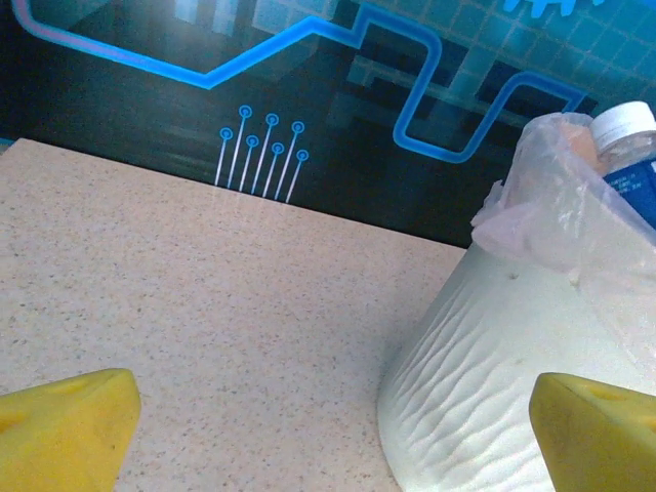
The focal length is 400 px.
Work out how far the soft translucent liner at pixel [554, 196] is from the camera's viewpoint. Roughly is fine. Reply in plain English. The range from the camera to the soft translucent liner at pixel [554, 196] is 20 centimetres.
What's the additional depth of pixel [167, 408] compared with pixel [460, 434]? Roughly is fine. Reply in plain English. The difference in camera distance, pixel [167, 408] minus pixel [460, 434], is 7 centimetres.
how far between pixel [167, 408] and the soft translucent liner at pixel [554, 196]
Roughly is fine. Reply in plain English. The Euclidean distance from pixel [167, 408] to the soft translucent liner at pixel [554, 196] measures 34 centimetres.
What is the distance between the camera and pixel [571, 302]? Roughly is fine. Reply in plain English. Pixel [571, 302] appears at a camera distance of 20 centimetres.
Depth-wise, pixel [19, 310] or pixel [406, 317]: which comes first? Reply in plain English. From the camera's viewpoint, the closer of pixel [19, 310] and pixel [406, 317] is pixel [19, 310].
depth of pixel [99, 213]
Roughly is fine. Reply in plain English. Looking through the camera, pixel [99, 213] is about 48 centimetres away.
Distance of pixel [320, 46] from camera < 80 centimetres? Yes.
